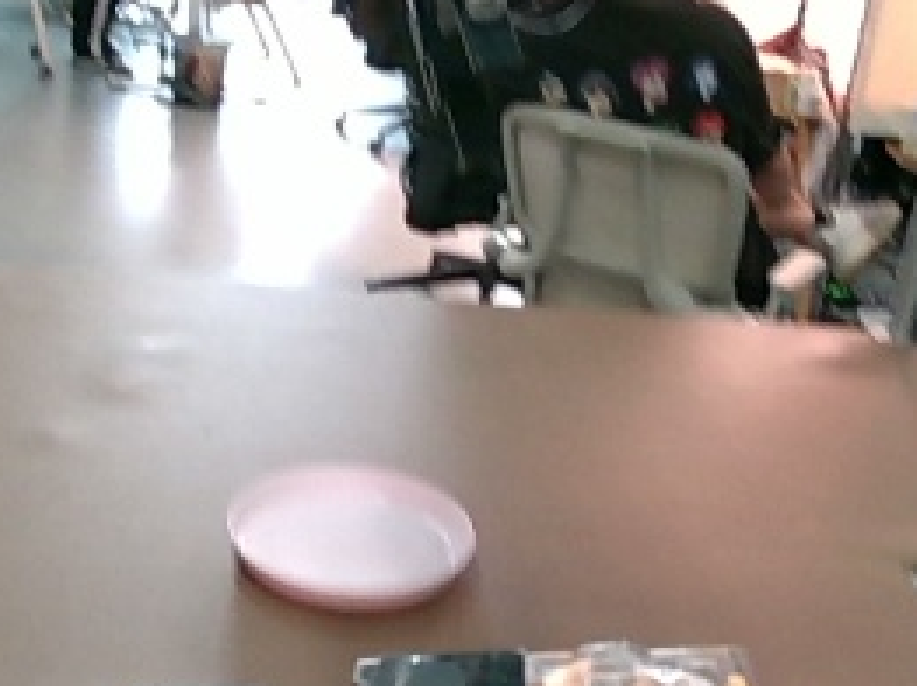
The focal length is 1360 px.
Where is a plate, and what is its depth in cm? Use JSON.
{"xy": [337, 533], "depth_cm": 102.9}
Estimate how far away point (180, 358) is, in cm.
133.1
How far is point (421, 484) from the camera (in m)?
1.116
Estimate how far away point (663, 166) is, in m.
2.291
